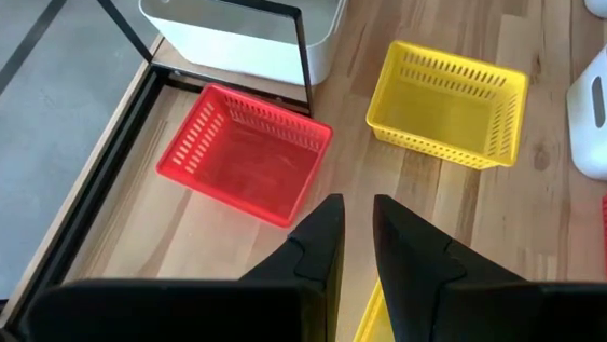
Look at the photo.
1. Robot self-check: advance 20 centimeters in gripper direction; still short of the yellow basket at pixel column 445, row 110? Reply YES or NO.
YES.
2. What lateral offset separates the red basket at pixel column 245, row 153 from the gripper's fingertips, in cm? A rough figure will do. Tell me briefly.
Close to 11 centimeters left.
3. How far to the side of the end effector does the yellow basket at pixel column 445, row 110 lie, in cm? A rough figure will do. Tell me briefly.
Roughly 13 centimeters right.
4. How far forward is the red basket at pixel column 245, row 153, measured from the fingertips along where the gripper points, in cm? A rough figure will do. Tell me briefly.
About 29 centimeters.
